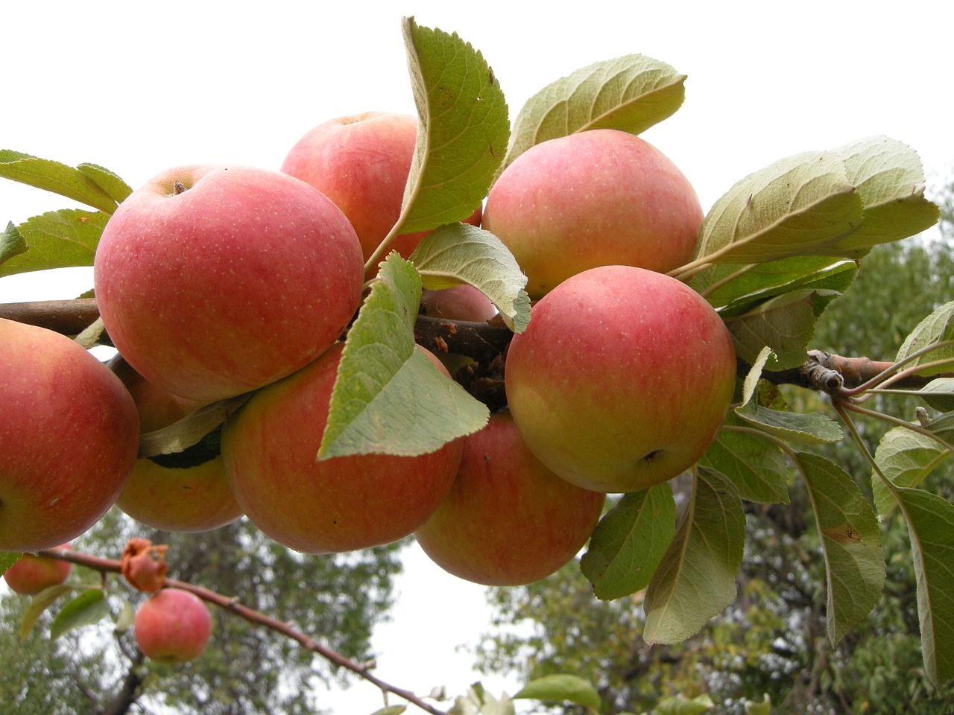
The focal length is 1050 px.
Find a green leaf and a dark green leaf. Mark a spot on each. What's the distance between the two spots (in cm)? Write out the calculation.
Green leaf: pixel (452, 129), depth ≈ 29.1 cm
Dark green leaf: pixel (630, 542), depth ≈ 35.3 cm
Offset across the image ≈ 13.9 cm
Depth offset = 35.3 - 29.1 = 6.2 cm
Total distance = √(offset across the image² + depth offset²) = √(13.9² + 6.2²) = 15.2 cm
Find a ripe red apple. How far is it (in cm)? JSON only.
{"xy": [225, 278], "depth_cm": 26.9}
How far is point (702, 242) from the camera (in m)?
0.324
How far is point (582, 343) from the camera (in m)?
0.282
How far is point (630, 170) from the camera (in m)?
0.321
